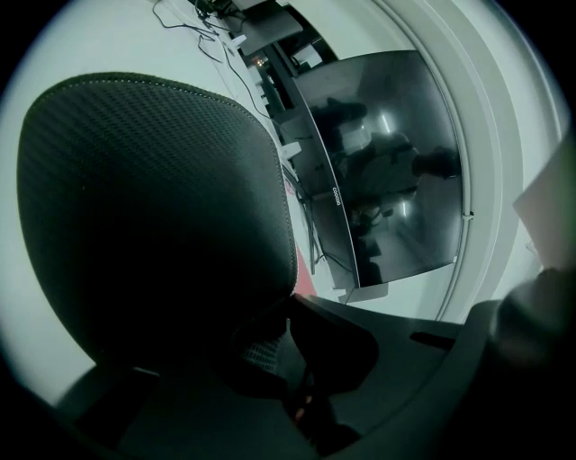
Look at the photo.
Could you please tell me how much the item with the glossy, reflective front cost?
I'm sorry, but the photo doesn't show its price.
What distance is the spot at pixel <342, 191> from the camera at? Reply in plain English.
The distance between the lens and the spot at pixel <342, 191> is 30.8 centimetres.
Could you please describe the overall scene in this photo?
This is a wide-angle, tilted view of an indoor space with pale walls and a light surface. A large dark textured panel with a stitched edge fills much of the left side, and a glossy black screen showing reflections is to its right. Some cables and small equipment can be seen near the top, while dark, blurry shapes fill the bottom.
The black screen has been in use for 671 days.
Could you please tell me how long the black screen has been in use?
671 days.
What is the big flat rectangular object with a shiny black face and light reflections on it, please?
A screen, such as a TV or monitor.
